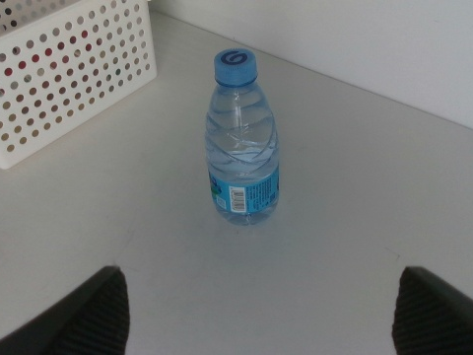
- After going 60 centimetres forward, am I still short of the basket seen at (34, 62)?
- no
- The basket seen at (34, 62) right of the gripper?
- no
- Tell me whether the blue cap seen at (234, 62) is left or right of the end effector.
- Left, that's it.
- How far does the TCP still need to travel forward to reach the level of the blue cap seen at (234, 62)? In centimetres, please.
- About 23.9 centimetres along the axis.
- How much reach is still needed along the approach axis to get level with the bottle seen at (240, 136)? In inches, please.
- Roughly 9.6 inches ahead of the tips.
